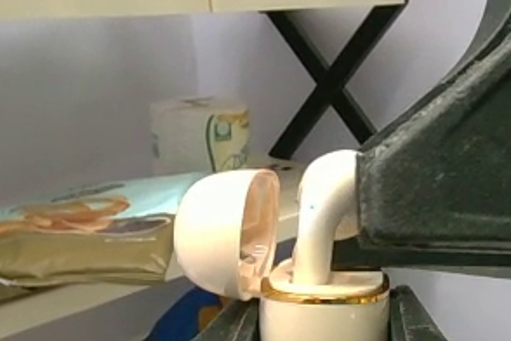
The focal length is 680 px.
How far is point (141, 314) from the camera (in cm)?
88.3
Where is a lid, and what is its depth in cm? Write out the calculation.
Location: (225, 225)
Edge pixels: (219, 294), (230, 173)
Apparent size = √((230 − 219)² + (294 − 173)²) = 121 px
True size ≈ 2.2 cm
Depth = focal length × true size / apparent size = 680 × 2.2 / 121 = 12.4 cm
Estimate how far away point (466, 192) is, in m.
0.111
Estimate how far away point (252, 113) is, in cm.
88.4
